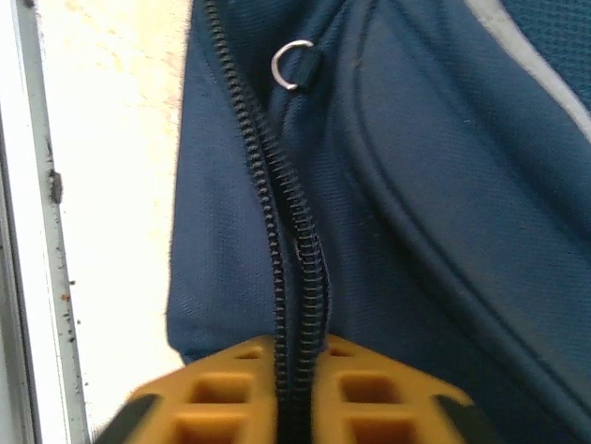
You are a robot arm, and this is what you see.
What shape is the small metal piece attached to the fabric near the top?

It is a D-shaped or rounded ring.

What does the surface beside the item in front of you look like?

It is a bright, pale cream surface with a grey, marked strip along the left side.

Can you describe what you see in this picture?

I see a close-up of a dark navy fabric item, likely a bag, with a black zipper running down it, a small metal ring near the top, and yellowish-orange gripper fingers at the bottom edge.

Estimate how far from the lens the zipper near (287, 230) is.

approx. 0.088 meters

